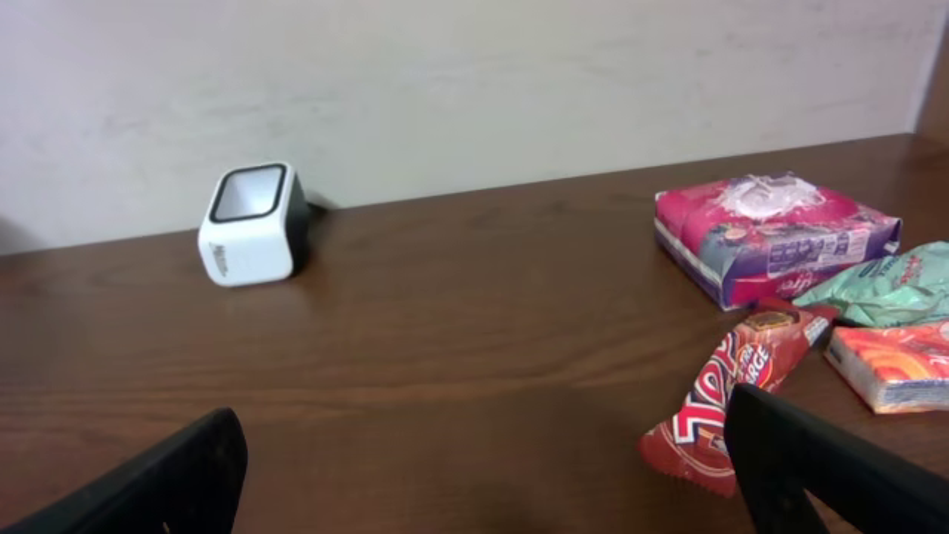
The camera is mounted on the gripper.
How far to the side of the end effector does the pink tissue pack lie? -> 20.7 centimeters right.
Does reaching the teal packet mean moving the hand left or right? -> Right.
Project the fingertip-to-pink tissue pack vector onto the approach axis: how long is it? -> 24.9 centimeters.
